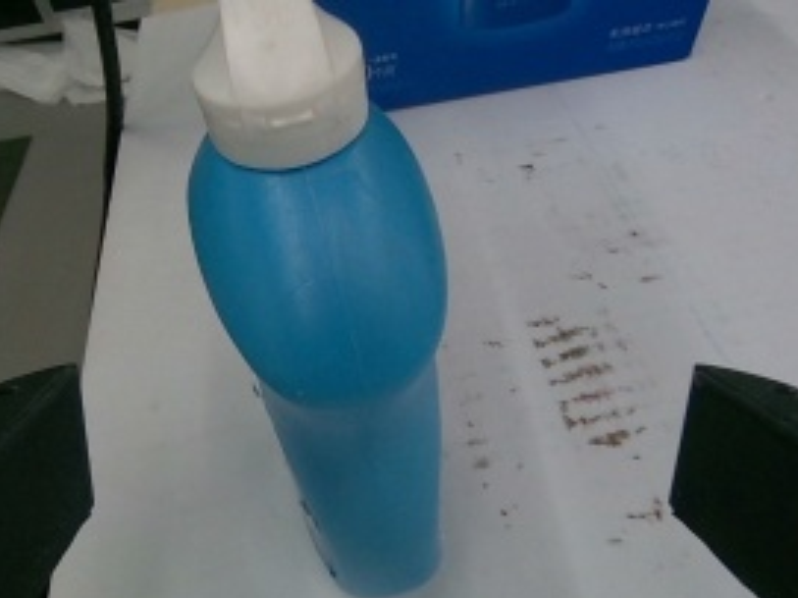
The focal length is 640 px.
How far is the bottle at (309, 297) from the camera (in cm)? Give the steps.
Physical size ≈ 4.7 cm
Edges: (224, 326), (442, 253)
Size in the image = √((442 - 224)² + (326 - 253)²) = 230 px
Distance = focal length × physical size / size in the image = 640 × 4.7 / 230 = 13.1 cm
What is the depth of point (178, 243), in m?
0.374
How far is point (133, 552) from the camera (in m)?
0.265
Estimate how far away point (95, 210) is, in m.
1.512
